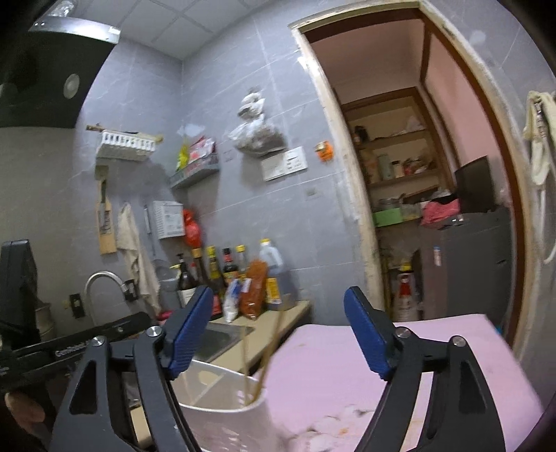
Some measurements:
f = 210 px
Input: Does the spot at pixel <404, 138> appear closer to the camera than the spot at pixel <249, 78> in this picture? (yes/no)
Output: No.
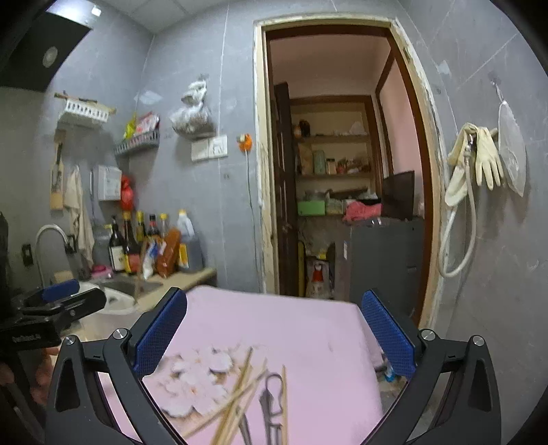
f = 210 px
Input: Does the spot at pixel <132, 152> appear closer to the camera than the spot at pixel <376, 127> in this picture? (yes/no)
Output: Yes.
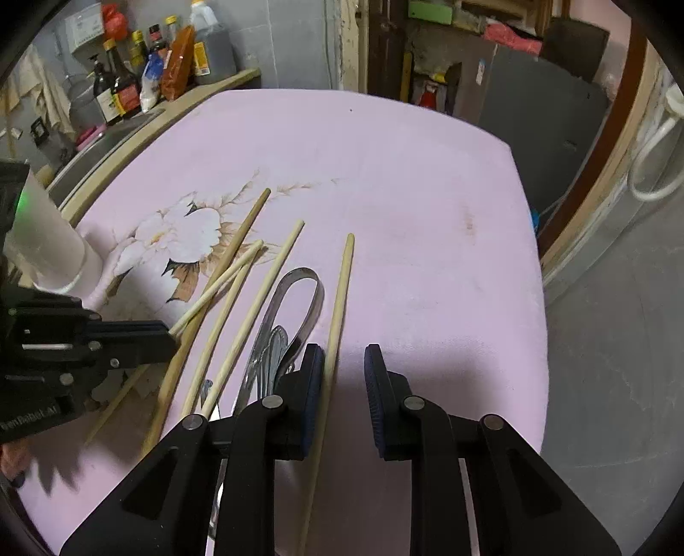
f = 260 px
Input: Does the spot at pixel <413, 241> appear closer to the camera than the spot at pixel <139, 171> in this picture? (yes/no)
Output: Yes.
